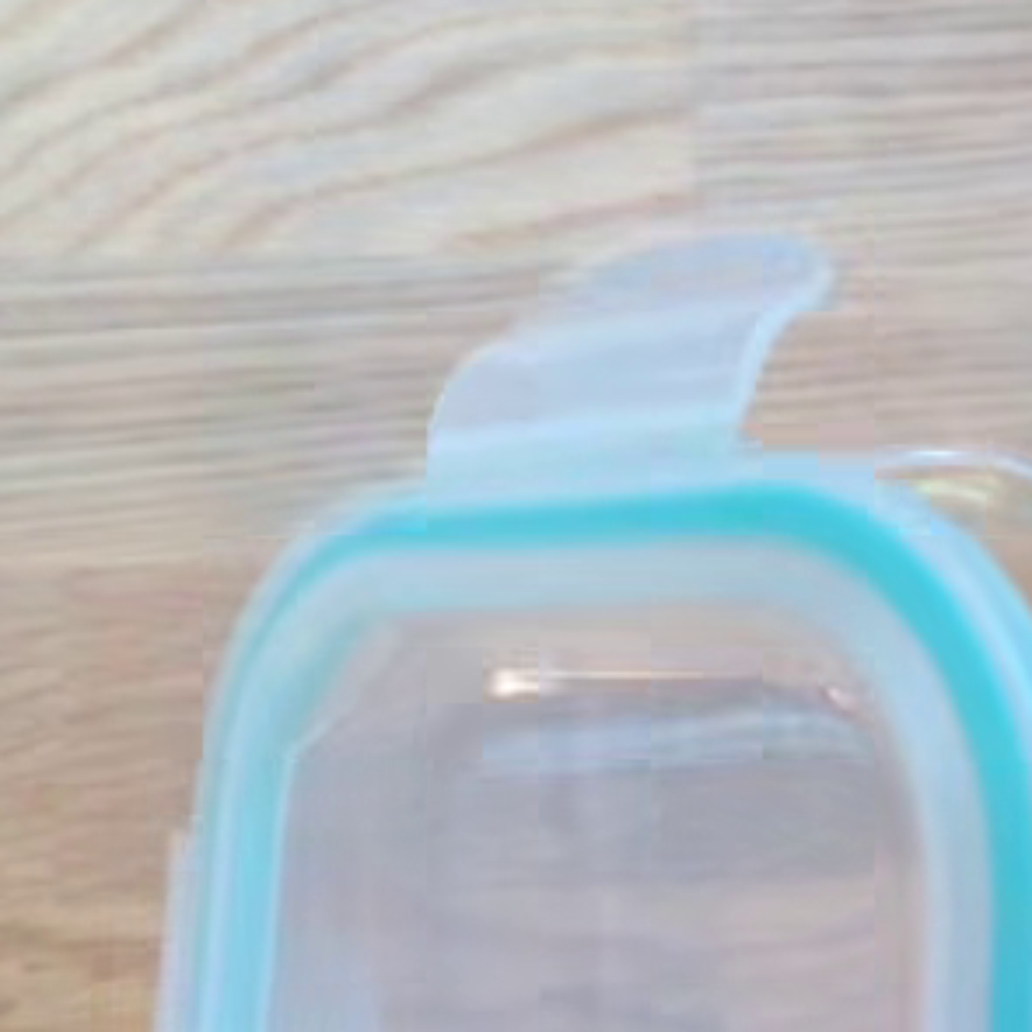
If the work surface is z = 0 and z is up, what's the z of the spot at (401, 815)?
0.000 metres

